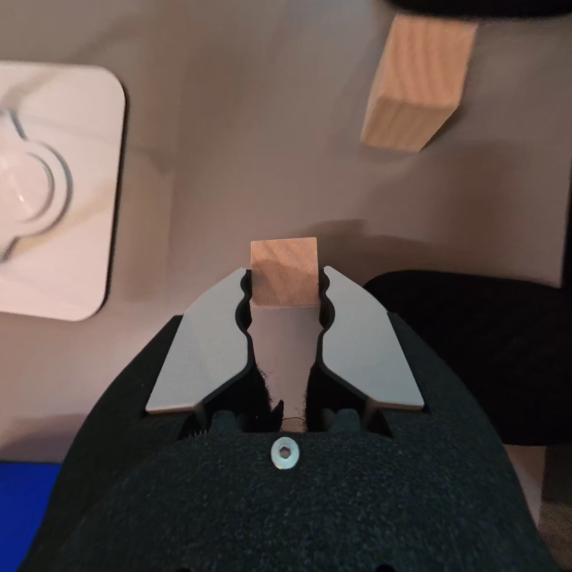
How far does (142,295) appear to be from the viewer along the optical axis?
0.722 feet

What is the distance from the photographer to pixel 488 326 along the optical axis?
18.1 cm

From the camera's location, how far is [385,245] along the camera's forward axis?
20.5cm

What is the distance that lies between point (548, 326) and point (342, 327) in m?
0.197

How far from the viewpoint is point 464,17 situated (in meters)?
0.197

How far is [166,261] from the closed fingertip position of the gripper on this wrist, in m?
0.131

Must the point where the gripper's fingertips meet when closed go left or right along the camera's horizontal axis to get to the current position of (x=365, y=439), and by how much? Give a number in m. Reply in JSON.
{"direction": "right", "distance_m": 0.017}

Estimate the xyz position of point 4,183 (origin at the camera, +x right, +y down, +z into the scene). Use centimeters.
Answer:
(-25.2, -9.2, 21.5)

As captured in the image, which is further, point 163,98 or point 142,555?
point 163,98

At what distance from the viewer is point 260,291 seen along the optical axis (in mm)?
136

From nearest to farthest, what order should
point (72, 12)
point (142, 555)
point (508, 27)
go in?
point (142, 555) < point (508, 27) < point (72, 12)

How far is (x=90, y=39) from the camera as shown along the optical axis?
0.220m

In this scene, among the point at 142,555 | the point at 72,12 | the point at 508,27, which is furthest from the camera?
the point at 72,12

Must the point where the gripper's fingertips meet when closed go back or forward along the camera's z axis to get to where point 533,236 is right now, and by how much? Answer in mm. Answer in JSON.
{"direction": "forward", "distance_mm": 51}

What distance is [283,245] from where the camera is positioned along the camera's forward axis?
0.455ft

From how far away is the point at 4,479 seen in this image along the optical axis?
0.666ft

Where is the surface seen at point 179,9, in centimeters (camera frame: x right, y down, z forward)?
(-9.5, -24.7, 21.4)

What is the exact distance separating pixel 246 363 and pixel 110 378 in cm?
22.0

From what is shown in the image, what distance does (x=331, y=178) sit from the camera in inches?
8.16

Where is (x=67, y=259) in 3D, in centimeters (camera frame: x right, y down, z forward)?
(-20.1, -2.4, 22.0)

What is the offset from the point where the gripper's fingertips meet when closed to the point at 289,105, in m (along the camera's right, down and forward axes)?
(0.003, -0.148, 0.064)

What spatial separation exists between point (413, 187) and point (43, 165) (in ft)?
1.062

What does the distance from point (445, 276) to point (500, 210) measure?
7.6 cm

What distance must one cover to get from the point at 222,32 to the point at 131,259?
0.217m

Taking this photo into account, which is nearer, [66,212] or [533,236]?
[533,236]

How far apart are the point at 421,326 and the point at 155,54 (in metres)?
0.328
